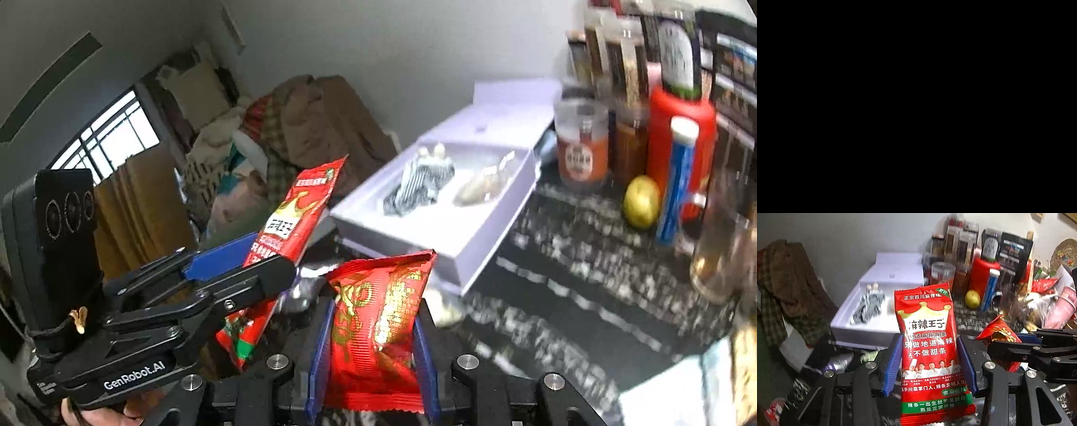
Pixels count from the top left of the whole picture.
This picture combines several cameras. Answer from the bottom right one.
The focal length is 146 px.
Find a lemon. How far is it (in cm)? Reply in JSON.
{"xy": [972, 299], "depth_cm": 45.9}
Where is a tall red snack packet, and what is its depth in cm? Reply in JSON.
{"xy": [929, 341], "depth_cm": 11.6}
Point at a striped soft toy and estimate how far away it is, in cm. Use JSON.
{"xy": [869, 305], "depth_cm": 36.4}
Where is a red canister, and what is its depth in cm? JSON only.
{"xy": [984, 274], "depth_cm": 45.5}
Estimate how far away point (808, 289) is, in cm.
63.9
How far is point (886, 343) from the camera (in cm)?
29.9
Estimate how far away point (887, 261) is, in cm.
64.5
